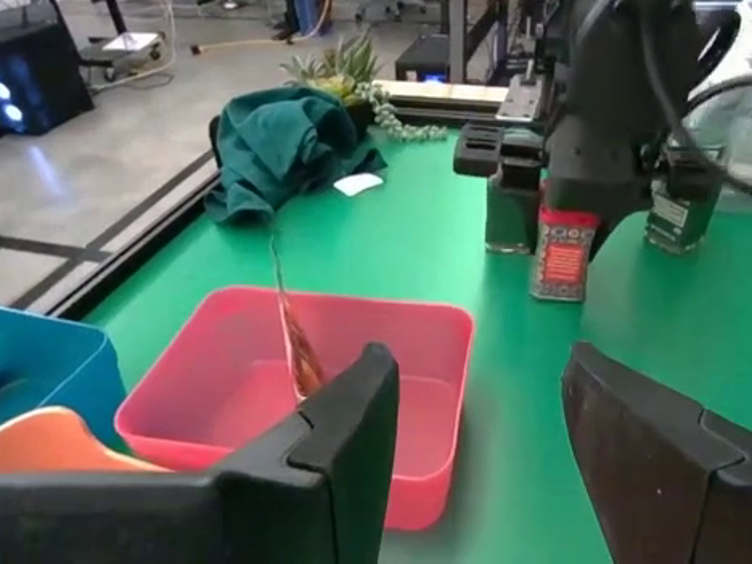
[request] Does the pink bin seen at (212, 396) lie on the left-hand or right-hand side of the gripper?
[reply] Left, judging by the image.
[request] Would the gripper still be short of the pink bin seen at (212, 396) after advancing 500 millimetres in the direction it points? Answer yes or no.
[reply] no
